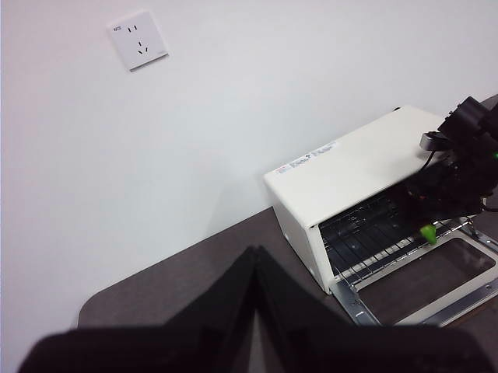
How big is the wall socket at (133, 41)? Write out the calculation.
True size ≈ 8.7 cm
Edge pixels: (117, 49), (158, 31)
Size in the image = √((158 - 117)² + (49 - 31)²) = 45 px
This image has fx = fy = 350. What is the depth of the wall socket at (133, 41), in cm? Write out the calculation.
Depth = focal length × true size / size in the image = 350 × 8.7 / 45 = 67.7 cm
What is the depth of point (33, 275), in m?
0.848
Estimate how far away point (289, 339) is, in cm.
6.8
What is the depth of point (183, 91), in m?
0.774
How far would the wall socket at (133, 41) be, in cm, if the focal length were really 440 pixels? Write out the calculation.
Depth = focal length × true size / size in the image = 440 × 8.7 / 45 = 85.1 cm
